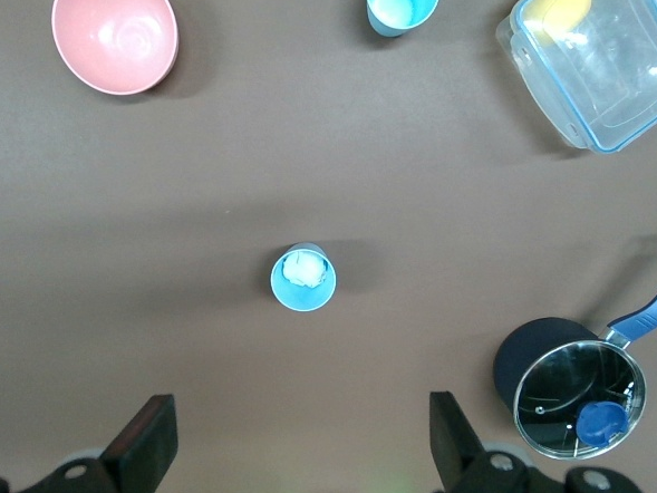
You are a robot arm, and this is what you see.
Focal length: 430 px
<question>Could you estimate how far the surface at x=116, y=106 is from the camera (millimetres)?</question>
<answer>Somewhere near 535 millimeters.</answer>
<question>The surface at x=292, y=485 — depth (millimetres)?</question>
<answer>About 669 millimeters.</answer>
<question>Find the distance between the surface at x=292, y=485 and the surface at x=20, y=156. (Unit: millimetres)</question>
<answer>I get 603 millimeters.</answer>
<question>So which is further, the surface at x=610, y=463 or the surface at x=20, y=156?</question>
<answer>The surface at x=610, y=463 is further.</answer>
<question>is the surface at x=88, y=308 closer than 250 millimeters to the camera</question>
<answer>No</answer>
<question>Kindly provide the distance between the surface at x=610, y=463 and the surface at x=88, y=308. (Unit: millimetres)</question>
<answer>About 814 millimeters apart.</answer>
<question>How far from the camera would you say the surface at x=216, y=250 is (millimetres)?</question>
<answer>Somewhere near 580 millimeters.</answer>
